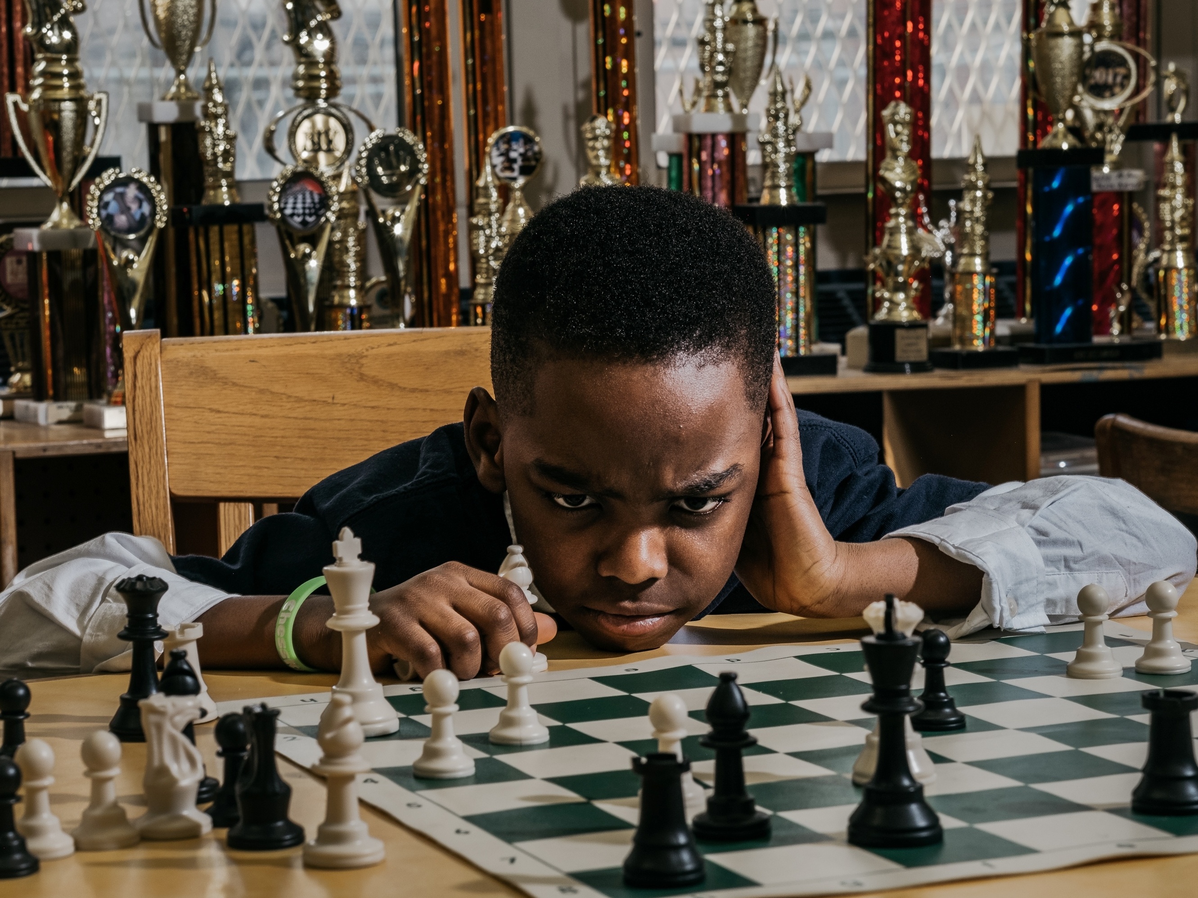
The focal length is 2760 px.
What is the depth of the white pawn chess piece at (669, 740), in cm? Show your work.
Opposite edges: (663, 693), (695, 815)
Real size ≈ 4.5 cm
Size in pixels = √((695 − 663)² + (815 − 693)²) = 126 px
Distance from the camera = focal length × real size ÷ size in pixels = 2760 × 4.5 ÷ 126 = 98.6 cm
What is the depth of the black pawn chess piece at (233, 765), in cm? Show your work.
Opposite edges: (234, 712), (221, 827)
Real size ≈ 4.2 cm
Size in pixels = √((234 − 221)² + (827 − 712)²) = 116 px
Distance from the camera = focal length × real size ÷ size in pixels = 2760 × 4.2 ÷ 116 = 99.9 cm
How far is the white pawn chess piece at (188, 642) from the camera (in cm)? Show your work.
Opposite edges: (181, 623), (198, 723)
Real size ≈ 4.3 cm
Size in pixels = √((198 − 181)² + (723 − 623)²) = 101 px
Distance from the camera = focal length × real size ÷ size in pixels = 2760 × 4.3 ÷ 101 = 117.5 cm
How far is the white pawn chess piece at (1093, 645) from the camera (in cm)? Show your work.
Opposite edges: (1094, 583), (1093, 679)
Real size ≈ 4.2 cm
Size in pixels = √((1094 − 1093)² + (679 − 583)²) = 96 px
Distance from the camera = focal length × real size ÷ size in pixels = 2760 × 4.2 ÷ 96 = 120.8 cm
